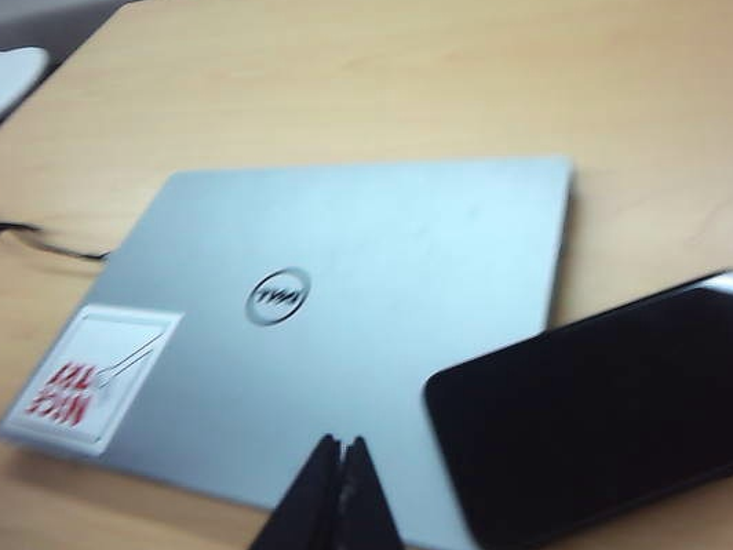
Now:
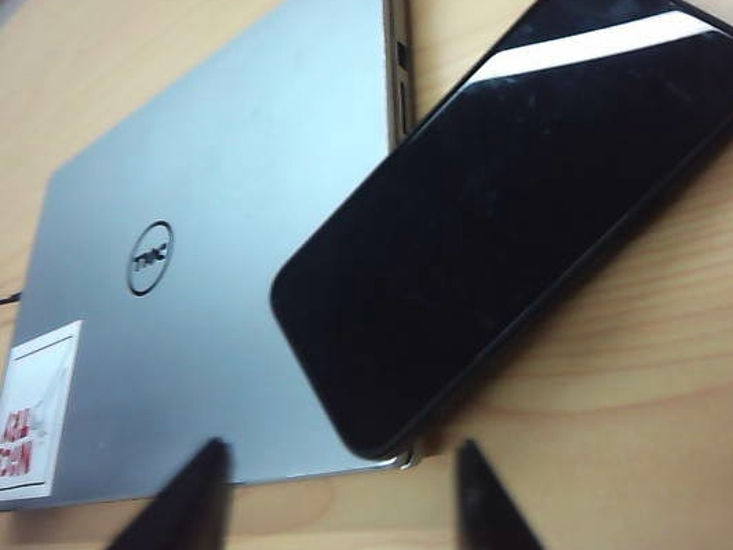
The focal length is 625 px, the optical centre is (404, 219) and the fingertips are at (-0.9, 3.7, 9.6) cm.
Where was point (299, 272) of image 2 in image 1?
[458, 380]
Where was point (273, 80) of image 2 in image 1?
[443, 216]
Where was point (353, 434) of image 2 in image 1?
[482, 533]
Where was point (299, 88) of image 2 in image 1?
[467, 235]
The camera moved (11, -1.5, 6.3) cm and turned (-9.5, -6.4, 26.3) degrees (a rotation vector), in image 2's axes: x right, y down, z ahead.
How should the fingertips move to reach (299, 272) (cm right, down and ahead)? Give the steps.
Match in image 1: (458, 380)
Lens distortion: small
With the camera's turn undone = (458, 380) rotated by (9.5, 6.4, -26.3) degrees = (568, 223)
Shift in x = 568 - 299 = 269 px
Pixels from centre = 568 - 404 = 164 px
Depth = (focal length * move right - pixels from centre * move ahead) / shift = (625 * 11 - 164 * 6.3) / 269 = (6875 - 1033.2) / 269 = 5841.8 / 269 = 21.7 cm
Right of the camera = (x - centre x) * depth / focal length = (299 - 404) * 21.7 / 625 = -3.6 cm
Down from the camera = (y - centre y) * depth / focal length = (272 - 219) * 21.7 / 625 = 1.8 cm
From the fingertips = (right, down, depth) - fingertips = (-3.6, 1.8, 21.7) - (-0.9, 3.7, 9.6) = (-2.7, -1.9, 12.1) cm
Between the fingers? no
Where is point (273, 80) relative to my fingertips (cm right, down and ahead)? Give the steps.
Match in image 1: (443, 216)
Lens distortion: small
With the camera's turn undone = (443, 216) rotated by (9.5, 6.4, -26.3) degrees = (483, 80)
Shift in x = 483 - 273 = 210 px
Pixels from centre = 483 - 404 = 79 px
Depth = (focal length * move right - pixels from centre * move ahead) / shift = (625 * 11 - 79 * 6.3) / 210 = (6875 - 497.7) / 210 = 6377.3 / 210 = 30.4 cm
Right of the camera = (x - centre x) * depth / focal length = (273 - 404) * 30.4 / 625 = -6.4 cm
Down from the camera = (y - centre y) * depth / focal length = (80 - 219) * 30.4 / 625 = -6.8 cm
From the fingertips = (right, down, depth) - fingertips = (-6.4, -6.8, 30.4) - (-0.9, 3.7, 9.6) = (-5.5, -10.5, 20.8) cm
Between the fingers? no
